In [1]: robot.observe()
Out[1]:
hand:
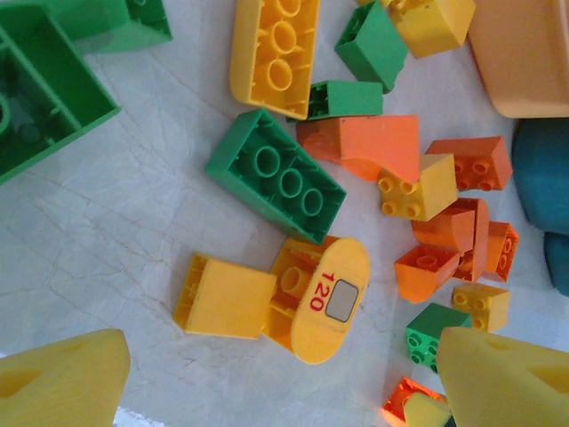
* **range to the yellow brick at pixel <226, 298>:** 15.0 centimetres
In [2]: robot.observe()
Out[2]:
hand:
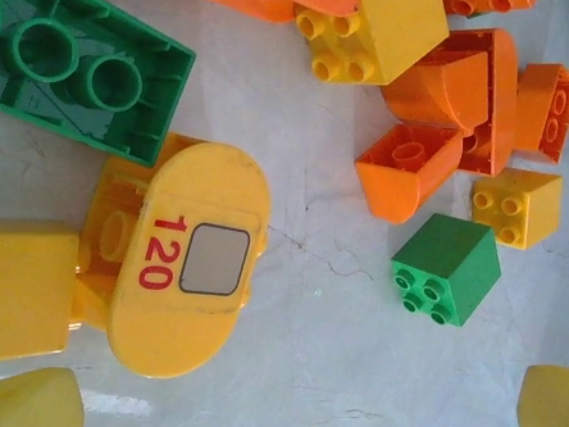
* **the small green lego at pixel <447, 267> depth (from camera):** 21.9 centimetres
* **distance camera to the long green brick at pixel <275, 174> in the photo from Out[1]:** 15.6 centimetres
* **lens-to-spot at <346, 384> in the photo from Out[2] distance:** 23.6 centimetres
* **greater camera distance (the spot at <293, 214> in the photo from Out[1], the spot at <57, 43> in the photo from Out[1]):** the spot at <293, 214> in the photo from Out[1]
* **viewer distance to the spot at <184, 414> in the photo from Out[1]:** 16.1 centimetres
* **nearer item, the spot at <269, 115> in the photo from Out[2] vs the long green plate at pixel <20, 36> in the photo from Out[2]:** the long green plate at pixel <20, 36> in the photo from Out[2]
